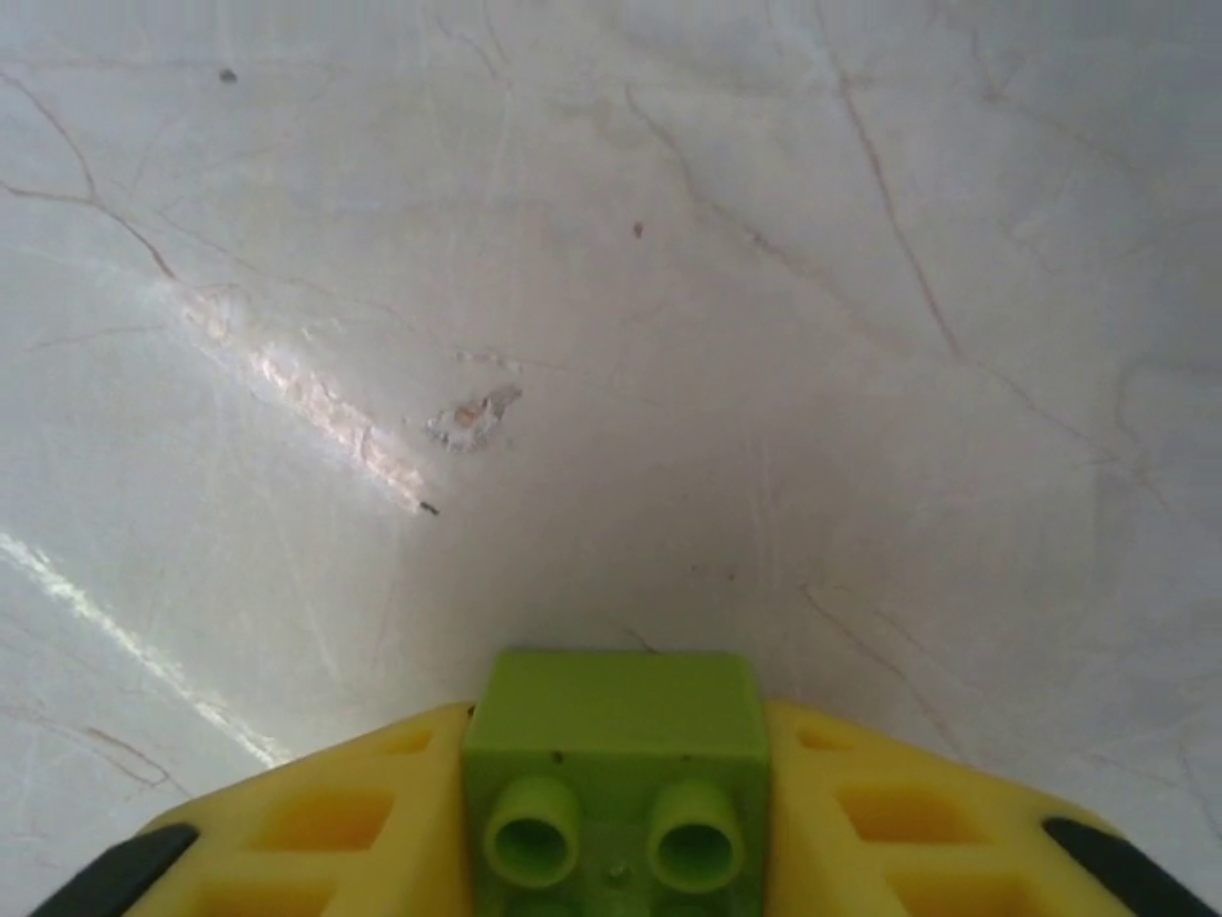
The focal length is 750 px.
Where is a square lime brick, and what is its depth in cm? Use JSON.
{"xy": [617, 765], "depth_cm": 7.6}
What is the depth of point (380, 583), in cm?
9.4
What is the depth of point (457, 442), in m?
0.088
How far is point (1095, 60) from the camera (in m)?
0.071
